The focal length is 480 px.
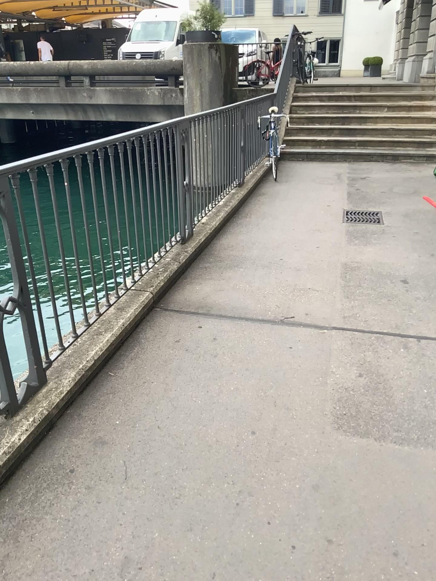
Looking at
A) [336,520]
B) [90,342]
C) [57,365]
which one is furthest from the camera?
[90,342]

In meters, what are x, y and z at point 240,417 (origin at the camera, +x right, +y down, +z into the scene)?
(0.11, 0.62, 2.24)

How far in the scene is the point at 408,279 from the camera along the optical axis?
370 centimetres

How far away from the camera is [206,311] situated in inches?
128

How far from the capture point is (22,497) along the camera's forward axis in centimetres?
183

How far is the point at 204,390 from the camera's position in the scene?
95.8 inches

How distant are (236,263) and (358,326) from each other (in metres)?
1.33

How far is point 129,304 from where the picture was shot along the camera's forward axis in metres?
2.99

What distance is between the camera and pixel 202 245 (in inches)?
178

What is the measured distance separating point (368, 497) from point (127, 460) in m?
0.96

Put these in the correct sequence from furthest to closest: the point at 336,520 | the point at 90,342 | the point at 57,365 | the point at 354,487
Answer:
the point at 90,342 → the point at 57,365 → the point at 354,487 → the point at 336,520

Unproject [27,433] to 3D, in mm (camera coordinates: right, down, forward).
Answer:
(-792, 623, 2012)

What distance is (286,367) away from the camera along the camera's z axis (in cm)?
262

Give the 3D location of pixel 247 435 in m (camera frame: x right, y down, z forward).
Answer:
(0.13, 0.67, 2.13)

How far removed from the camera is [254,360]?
2.69 metres

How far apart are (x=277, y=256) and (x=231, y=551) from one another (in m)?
2.83

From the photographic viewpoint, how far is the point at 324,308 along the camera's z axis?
10.7ft

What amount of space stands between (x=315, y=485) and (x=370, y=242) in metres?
3.03

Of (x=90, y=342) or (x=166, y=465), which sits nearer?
(x=166, y=465)

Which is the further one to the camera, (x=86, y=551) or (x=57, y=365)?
(x=57, y=365)

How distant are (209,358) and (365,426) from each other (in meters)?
0.92

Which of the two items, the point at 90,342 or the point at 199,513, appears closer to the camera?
the point at 199,513

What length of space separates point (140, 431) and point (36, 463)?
1.46ft
